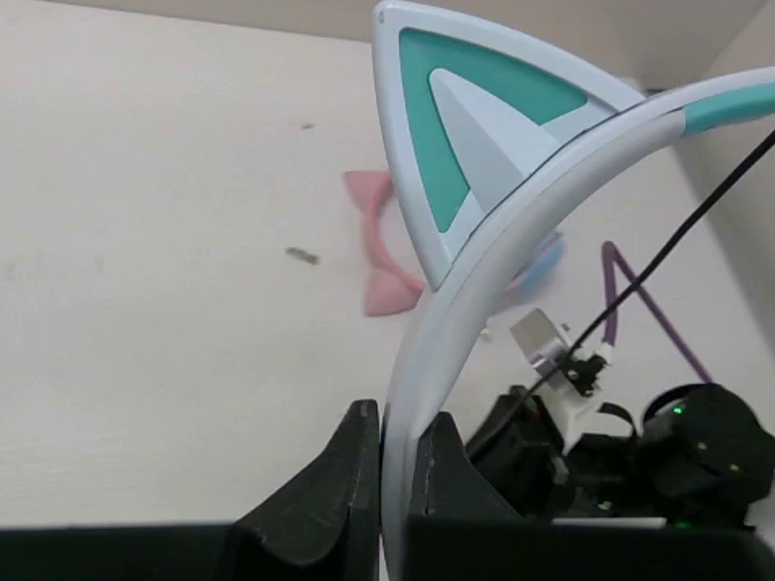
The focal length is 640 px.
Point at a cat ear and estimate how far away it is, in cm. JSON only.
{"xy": [474, 108], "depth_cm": 11.6}
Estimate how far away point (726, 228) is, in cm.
85.3
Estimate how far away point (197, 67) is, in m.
0.668
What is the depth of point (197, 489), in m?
0.480
